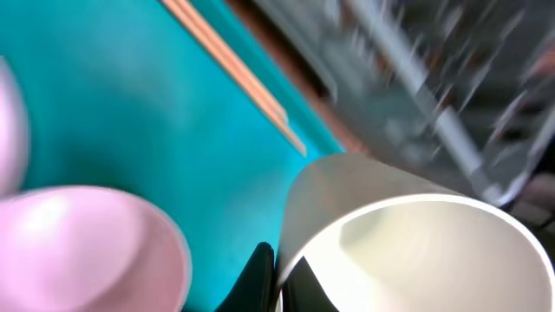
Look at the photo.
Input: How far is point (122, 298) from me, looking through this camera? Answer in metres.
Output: 0.196m
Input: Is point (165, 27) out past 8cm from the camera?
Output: yes
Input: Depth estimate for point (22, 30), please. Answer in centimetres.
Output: 16.5cm
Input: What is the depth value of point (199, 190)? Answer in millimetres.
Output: 224mm
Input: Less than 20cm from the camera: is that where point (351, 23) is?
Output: yes
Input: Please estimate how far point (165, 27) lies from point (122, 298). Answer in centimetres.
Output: 19.3cm
